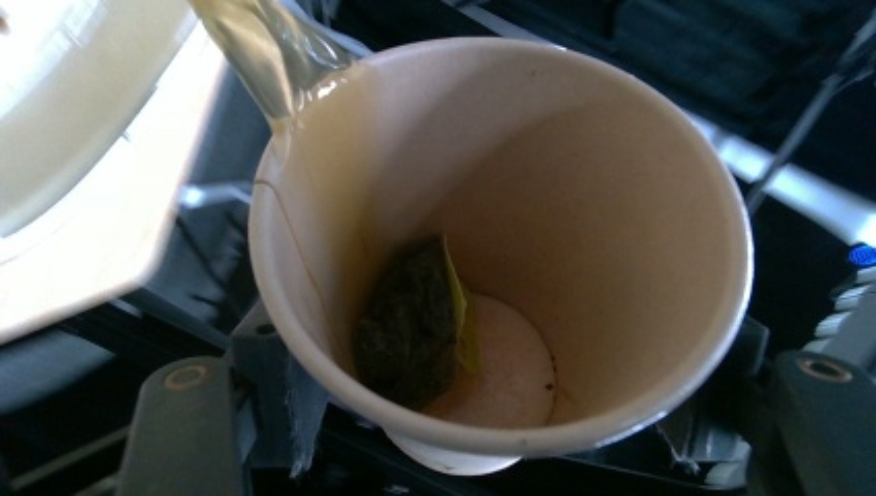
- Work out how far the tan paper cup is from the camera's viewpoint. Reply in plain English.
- From the viewpoint of this photo, the tan paper cup is 10.0 centimetres away.
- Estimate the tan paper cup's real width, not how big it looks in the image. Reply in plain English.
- The width across the tan paper cup works out to 6.9 centimetres.
